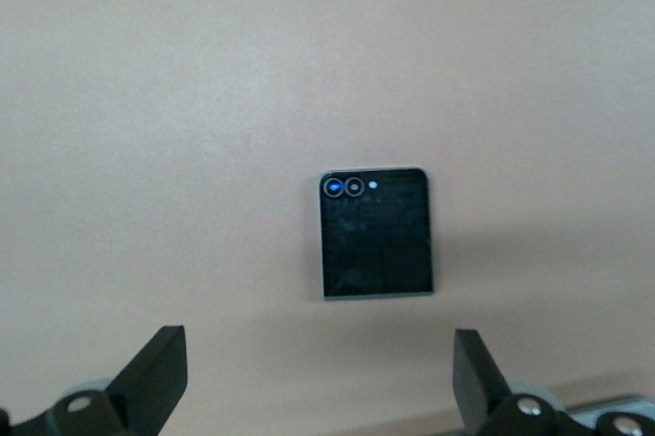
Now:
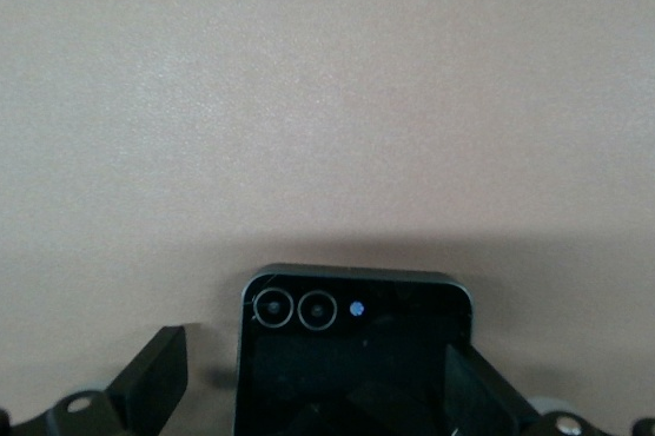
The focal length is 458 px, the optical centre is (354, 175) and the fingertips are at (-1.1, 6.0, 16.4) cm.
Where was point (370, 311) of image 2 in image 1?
[379, 185]
